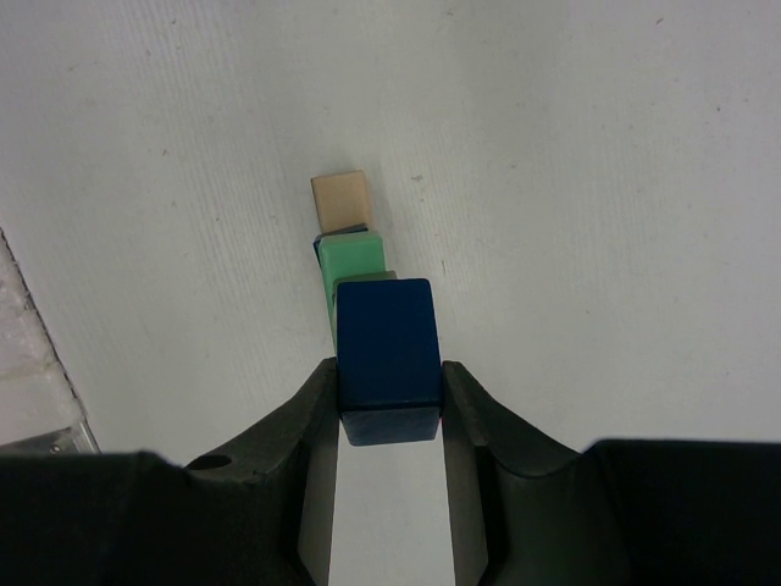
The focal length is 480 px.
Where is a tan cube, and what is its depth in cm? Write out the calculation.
Pixel: (343, 202)
Edges: (316, 205), (369, 198)
Apparent size = sqrt((369 - 316)**2 + (205 - 198)**2) = 53 px
Physical size ~ 3.0 cm
Depth = focal length * physical size / apparent size = 480 * 3.0 / 53 = 27.2 cm
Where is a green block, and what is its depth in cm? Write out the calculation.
Pixel: (348, 255)
Edges: (324, 279), (383, 271)
Apparent size = sqrt((383 - 324)**2 + (279 - 271)**2) = 60 px
Physical size ~ 2.8 cm
Depth = focal length * physical size / apparent size = 480 * 2.8 / 60 = 22.4 cm
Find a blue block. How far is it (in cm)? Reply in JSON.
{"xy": [388, 363], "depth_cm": 13.7}
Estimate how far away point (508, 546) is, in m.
0.066
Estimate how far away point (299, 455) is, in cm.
8.1
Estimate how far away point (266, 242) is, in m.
0.314
